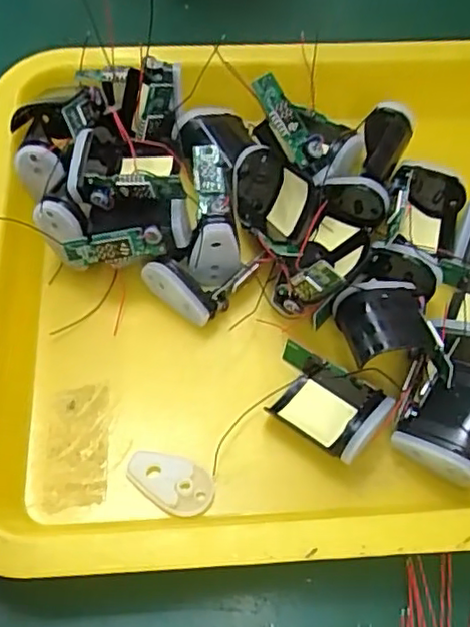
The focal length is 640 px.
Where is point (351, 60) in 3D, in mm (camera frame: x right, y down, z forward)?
(60, -129, 350)

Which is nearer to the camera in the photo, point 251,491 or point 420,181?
point 251,491

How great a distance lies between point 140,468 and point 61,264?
0.349 feet

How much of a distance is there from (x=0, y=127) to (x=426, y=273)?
0.201m

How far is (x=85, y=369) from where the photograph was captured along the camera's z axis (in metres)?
0.274

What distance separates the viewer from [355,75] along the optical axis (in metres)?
0.348

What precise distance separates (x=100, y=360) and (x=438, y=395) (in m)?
0.142

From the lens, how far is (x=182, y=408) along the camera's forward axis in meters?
0.267

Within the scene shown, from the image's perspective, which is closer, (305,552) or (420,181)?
(305,552)

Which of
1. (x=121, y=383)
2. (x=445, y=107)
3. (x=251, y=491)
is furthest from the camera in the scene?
(x=445, y=107)

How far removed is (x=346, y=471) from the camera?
9.87 inches

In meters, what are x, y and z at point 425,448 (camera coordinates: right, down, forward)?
(0.073, 0.052, 0.241)

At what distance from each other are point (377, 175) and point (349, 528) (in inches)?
6.62

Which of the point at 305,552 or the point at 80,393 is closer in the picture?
the point at 305,552

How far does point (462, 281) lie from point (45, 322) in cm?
18.9

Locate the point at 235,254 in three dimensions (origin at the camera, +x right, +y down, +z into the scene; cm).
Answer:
(0.0, -2.5, 28.1)

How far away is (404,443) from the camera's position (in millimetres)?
246

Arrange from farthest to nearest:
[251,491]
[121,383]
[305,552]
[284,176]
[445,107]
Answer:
1. [445,107]
2. [284,176]
3. [121,383]
4. [251,491]
5. [305,552]

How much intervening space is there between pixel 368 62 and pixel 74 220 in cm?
17.8

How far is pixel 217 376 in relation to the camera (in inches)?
10.93

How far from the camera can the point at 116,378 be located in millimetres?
274

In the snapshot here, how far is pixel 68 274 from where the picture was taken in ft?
0.985

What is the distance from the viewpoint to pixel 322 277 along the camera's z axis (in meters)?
0.252
